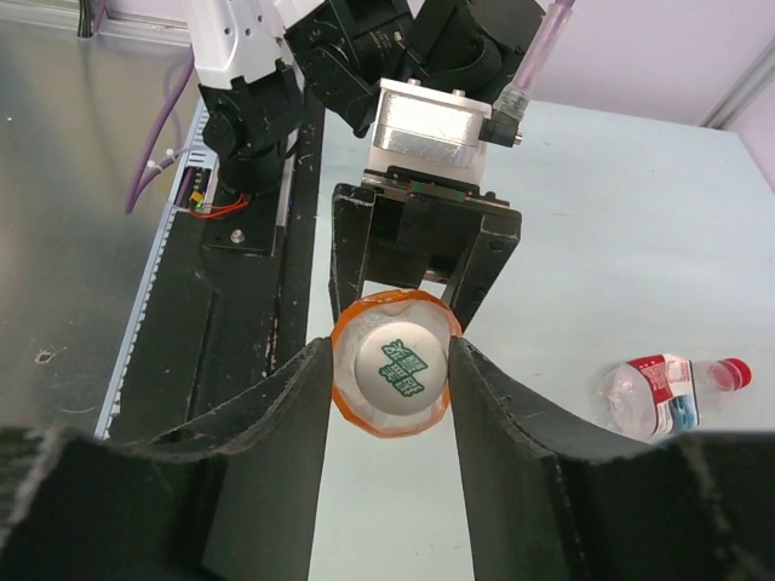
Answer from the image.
How far away from the fingertips is the white cap at (x=402, y=357)?
Answer: 0.2 inches.
How far does the camera sit from the bottle at (x=658, y=393)?
Answer: 17.3 inches.
Should the TCP slide left or right to align with the bottle at (x=658, y=393)?
Answer: Right.
